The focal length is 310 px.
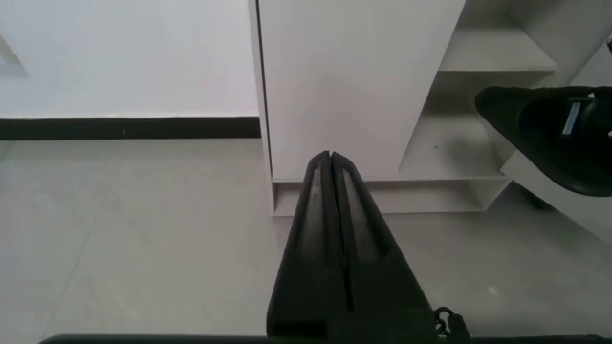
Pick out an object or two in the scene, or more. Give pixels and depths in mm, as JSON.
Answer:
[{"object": "black slippers", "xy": [555, 134], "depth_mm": 307}]

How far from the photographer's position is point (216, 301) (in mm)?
543

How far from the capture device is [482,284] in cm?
58.5

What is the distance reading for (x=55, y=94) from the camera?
0.646 m

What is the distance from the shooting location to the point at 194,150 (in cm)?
72.3

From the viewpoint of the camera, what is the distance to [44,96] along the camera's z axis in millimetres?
650

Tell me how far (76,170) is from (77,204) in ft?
0.293

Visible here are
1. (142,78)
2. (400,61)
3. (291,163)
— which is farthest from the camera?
(142,78)

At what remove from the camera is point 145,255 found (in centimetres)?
59.0

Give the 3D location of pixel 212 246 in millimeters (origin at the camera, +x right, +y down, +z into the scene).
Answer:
(-179, 138, 605)

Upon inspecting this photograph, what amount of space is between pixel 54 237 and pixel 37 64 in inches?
13.31

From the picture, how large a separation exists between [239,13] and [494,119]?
44.7 cm

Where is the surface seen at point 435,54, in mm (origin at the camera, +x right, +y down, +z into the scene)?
(159, -147, 380)

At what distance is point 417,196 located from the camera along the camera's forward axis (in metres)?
0.677

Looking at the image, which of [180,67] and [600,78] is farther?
[180,67]

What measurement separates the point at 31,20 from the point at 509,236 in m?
0.996

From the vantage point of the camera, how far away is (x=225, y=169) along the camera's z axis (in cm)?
70.1

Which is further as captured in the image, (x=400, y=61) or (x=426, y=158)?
(x=426, y=158)
